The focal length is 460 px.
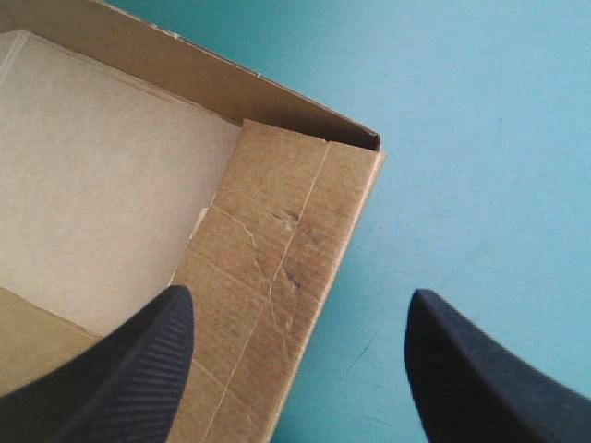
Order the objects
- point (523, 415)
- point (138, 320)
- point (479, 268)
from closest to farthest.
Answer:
point (523, 415)
point (138, 320)
point (479, 268)

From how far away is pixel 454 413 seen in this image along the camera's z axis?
9.0 centimetres

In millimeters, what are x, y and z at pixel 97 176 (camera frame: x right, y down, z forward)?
(-136, -16, 317)

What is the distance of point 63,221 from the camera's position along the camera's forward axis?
0.31 meters

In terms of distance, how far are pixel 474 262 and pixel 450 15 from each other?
0.580ft

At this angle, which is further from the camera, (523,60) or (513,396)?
(523,60)

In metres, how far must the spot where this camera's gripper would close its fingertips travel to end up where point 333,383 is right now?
0.21

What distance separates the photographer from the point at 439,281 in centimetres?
31.2

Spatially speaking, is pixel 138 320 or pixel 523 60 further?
pixel 523 60

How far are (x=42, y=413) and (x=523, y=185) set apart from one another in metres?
0.32

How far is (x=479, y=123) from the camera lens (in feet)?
1.06

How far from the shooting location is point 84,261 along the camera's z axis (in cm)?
31.1

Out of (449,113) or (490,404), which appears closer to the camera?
(490,404)

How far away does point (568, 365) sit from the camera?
30.3 centimetres

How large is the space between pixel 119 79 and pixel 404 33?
20.5 centimetres

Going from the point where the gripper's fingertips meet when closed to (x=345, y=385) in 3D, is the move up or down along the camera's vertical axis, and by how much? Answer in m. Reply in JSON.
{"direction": "down", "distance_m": 0.092}

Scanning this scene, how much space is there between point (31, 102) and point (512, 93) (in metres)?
0.34

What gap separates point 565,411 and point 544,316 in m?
0.27

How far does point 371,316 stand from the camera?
0.31 m

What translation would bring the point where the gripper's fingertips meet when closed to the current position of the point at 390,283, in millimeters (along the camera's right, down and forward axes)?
(64, 25, 191)

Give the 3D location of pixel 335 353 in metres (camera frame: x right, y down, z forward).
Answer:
(0.028, 0.104, 0.310)

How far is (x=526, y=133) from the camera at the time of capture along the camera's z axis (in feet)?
1.05

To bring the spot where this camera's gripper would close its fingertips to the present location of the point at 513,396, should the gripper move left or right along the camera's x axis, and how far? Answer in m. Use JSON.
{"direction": "right", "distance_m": 0.033}

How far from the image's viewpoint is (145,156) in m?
0.32

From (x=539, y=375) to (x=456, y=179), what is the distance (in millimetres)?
251

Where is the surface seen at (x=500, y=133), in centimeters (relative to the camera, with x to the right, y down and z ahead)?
(14.3, -4.7, 32.1)

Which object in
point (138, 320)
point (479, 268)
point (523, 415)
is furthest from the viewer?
point (479, 268)
